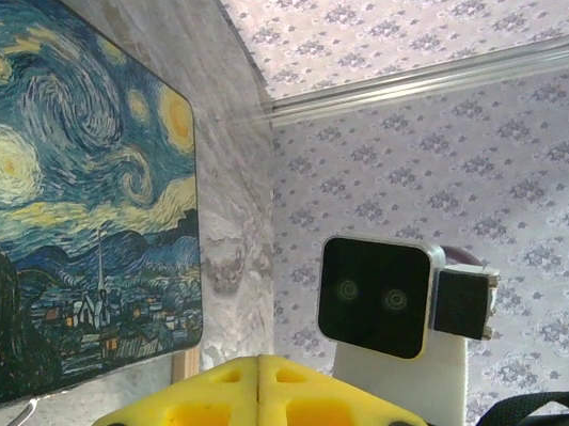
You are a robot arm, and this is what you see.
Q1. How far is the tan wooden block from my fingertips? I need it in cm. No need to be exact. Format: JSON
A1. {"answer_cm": 32}

